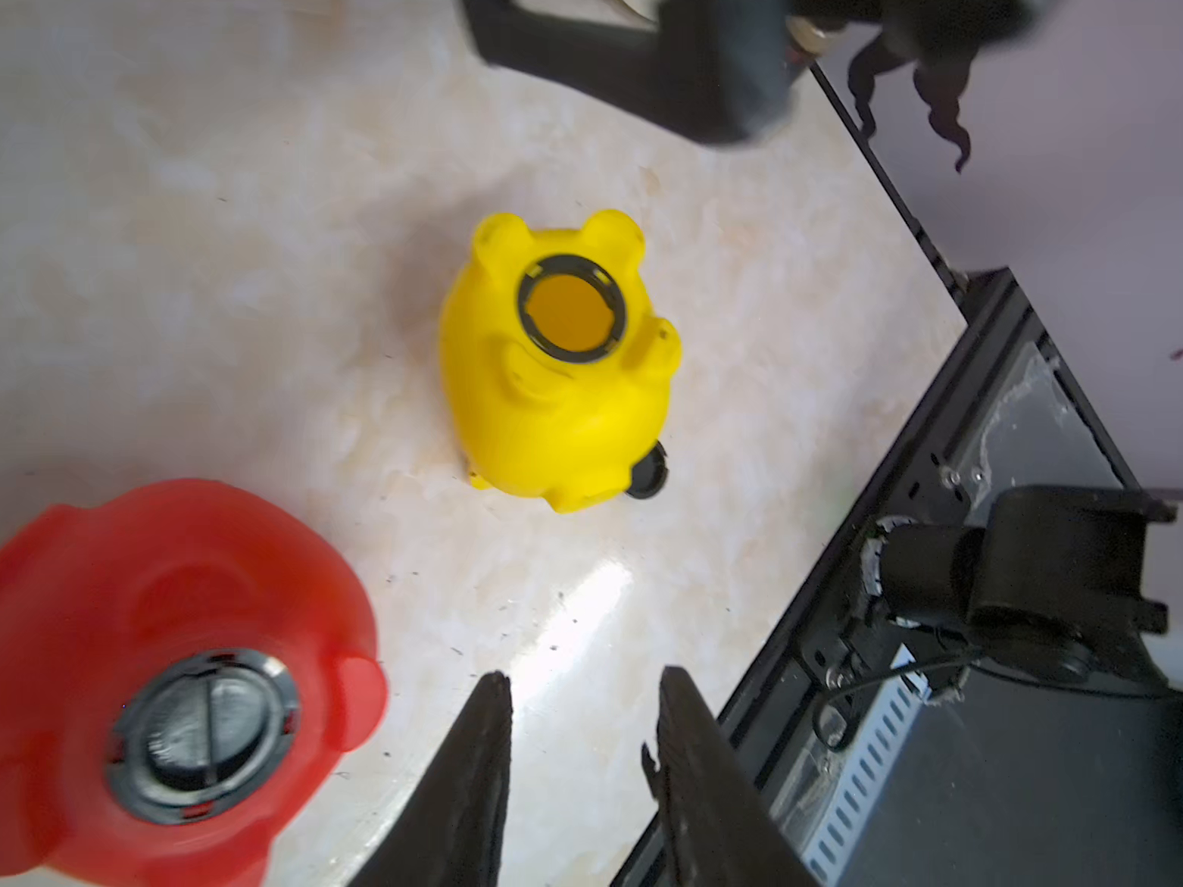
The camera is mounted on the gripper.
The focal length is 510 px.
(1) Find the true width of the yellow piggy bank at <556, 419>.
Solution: That'd be about 9.8 cm.
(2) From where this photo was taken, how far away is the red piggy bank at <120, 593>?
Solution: That's 13.4 cm.
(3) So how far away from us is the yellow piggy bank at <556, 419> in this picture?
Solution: It's 19.4 cm away.
